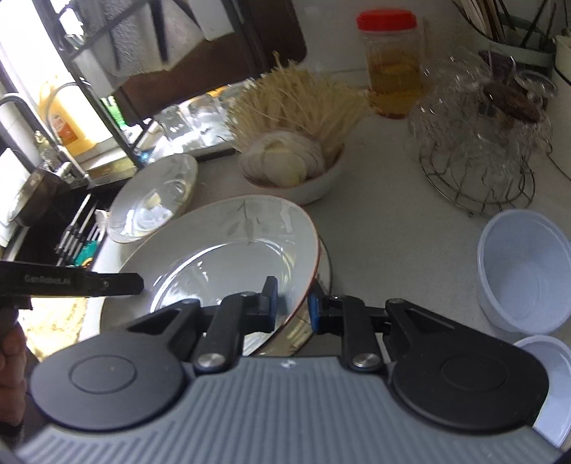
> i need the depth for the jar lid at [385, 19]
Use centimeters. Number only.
27.1
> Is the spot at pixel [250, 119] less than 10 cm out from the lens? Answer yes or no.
no
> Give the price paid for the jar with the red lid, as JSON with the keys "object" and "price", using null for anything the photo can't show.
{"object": "jar with the red lid", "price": null}
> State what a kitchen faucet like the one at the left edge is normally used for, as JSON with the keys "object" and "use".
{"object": "faucet", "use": "supplying running water for washing and rinsing"}
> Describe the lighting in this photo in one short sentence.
Bright light comes in from the upper left, while the rest of the scene is more softly lit.
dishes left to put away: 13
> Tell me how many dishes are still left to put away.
There are 13 dishes left to put away.
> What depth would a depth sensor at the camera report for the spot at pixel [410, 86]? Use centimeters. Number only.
34.3
